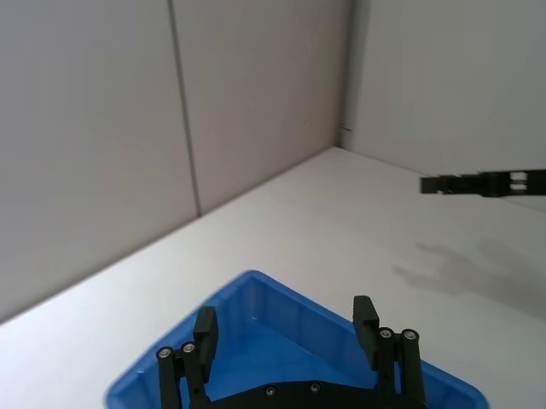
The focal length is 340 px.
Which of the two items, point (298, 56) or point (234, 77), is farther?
point (298, 56)

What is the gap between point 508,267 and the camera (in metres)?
0.48

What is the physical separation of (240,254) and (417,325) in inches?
10.01

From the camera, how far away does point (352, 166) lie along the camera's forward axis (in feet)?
2.50

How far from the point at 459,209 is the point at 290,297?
16.88 inches

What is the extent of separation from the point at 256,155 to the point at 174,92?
22.3cm

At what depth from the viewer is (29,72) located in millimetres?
331

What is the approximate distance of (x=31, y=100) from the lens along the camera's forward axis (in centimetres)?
34.1

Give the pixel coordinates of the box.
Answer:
(248, 294)

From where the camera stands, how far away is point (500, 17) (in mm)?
551

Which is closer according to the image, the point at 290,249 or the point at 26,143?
the point at 26,143

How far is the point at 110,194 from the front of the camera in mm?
445

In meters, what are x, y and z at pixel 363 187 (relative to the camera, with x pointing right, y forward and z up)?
(0.178, 0.680, 0.026)

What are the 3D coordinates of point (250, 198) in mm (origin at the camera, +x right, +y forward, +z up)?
(-46, 641, 3)

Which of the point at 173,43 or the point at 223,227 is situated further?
the point at 223,227

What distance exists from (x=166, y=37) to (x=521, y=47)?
55.8 centimetres

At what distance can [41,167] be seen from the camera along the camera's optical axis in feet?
1.21

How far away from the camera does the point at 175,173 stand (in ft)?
1.69
